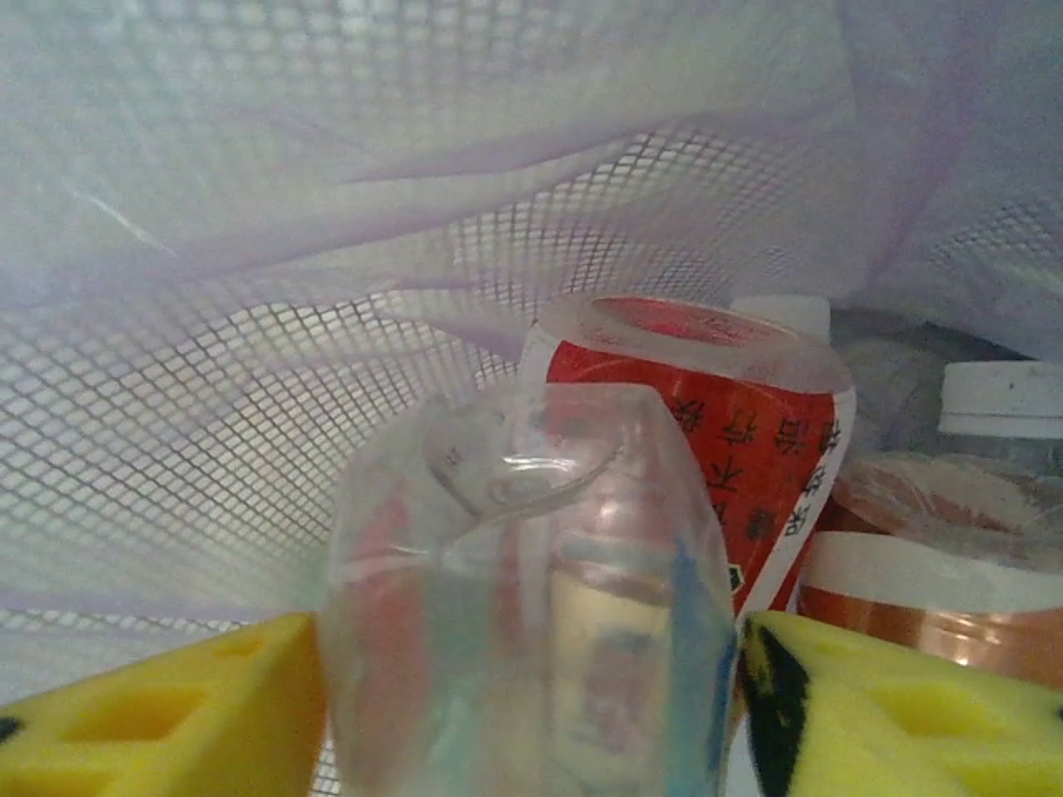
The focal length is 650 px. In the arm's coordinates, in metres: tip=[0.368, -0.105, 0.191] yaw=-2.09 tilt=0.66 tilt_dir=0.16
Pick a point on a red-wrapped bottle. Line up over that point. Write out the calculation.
Red-wrapped bottle: pixel (731, 432)
Where the gripper would land: (534, 646)
Offset right in the image ≈ 0.022 m
Offset up in the image ≈ 0.030 m
Image right, in the arm's axes = (cos(yaw), sin(yaw)) = (cos(-2.09), sin(-2.09)) = (-0.496, -0.868)
Image up, in the arm's axes = (-sin(yaw), cos(yaw)) = (0.868, -0.496)
Move = offset right * image right + offset up * image up = 0.022 * (-0.496, -0.868) + 0.030 * (0.868, -0.496) = (0.015, -0.034) m
New position = tip + move = (0.368, -0.105) + (0.015, -0.034) = (0.383, -0.139) m
Distance to move = sqrt(0.015^2 + (-0.034)^2) = 0.037 m
Lined up before the move (within 0.02 m)? 0.037 >= 0.02, so no
